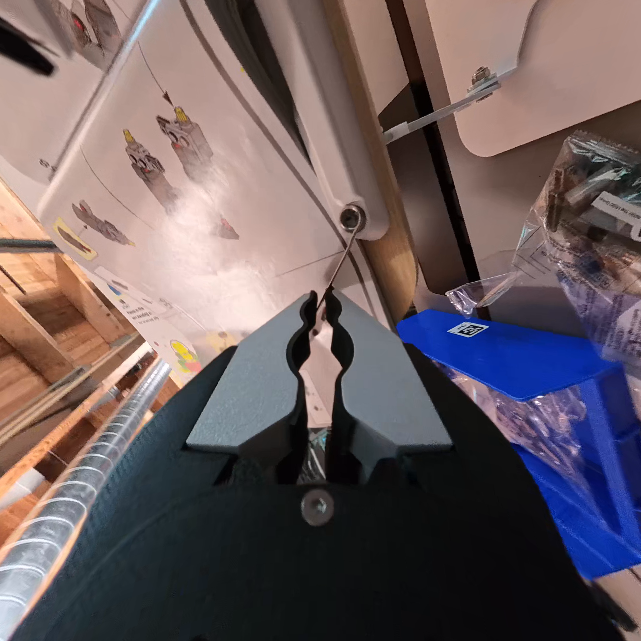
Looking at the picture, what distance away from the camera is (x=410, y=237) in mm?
128

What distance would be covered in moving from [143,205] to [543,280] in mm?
318

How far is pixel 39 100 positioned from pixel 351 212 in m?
0.170

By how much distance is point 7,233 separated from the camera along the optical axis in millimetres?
3344

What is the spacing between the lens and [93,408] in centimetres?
290.1

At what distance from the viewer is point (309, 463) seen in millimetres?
2230

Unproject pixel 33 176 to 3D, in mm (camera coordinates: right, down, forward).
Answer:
(-190, -95, 178)

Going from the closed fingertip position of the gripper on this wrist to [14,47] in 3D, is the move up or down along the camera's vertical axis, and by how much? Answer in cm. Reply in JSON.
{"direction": "up", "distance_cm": 5.6}

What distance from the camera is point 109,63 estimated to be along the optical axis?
0.369ft

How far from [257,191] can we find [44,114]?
130 mm

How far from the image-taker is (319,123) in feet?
0.301

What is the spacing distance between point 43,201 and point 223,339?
13.7 cm

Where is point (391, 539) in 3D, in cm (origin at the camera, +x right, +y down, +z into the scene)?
(1.2, 3.7, 4.5)

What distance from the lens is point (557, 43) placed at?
0.521 feet

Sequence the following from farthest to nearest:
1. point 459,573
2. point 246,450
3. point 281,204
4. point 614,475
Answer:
1. point 614,475
2. point 281,204
3. point 246,450
4. point 459,573

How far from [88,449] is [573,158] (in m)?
2.803

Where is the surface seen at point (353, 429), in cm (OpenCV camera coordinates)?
(0.8, 2.8, 6.8)

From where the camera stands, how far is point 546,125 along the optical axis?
7.22 inches

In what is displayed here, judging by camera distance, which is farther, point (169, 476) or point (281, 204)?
point (281, 204)

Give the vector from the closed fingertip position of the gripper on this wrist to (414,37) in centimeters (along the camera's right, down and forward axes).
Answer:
(8.3, -23.5, 8.7)

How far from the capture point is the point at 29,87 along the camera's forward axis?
0.133m

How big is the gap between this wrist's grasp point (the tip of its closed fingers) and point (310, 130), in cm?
7.7

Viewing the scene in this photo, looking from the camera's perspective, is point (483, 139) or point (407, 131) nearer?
point (407, 131)

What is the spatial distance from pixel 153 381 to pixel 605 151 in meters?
3.704

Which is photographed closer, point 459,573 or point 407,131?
point 459,573

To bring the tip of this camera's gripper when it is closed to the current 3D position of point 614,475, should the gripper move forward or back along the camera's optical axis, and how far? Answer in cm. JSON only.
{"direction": "forward", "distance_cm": 6.9}

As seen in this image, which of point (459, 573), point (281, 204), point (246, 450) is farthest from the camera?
point (281, 204)
